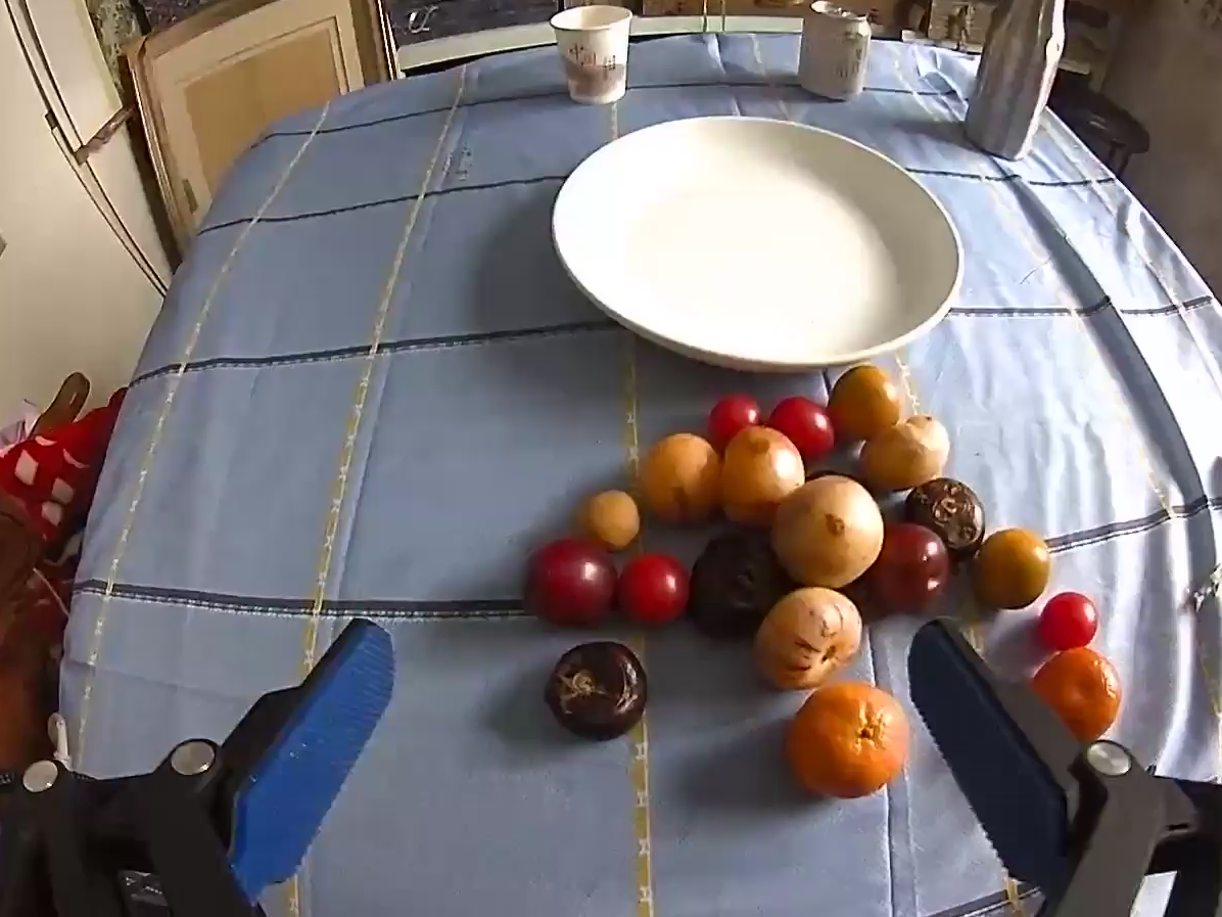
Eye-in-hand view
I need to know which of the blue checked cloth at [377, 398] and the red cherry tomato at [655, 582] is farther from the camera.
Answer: The blue checked cloth.
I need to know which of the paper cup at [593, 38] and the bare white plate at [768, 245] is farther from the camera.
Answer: The paper cup.
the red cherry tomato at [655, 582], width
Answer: 29 millimetres.
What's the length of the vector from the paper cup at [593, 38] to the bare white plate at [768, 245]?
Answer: 265 millimetres.
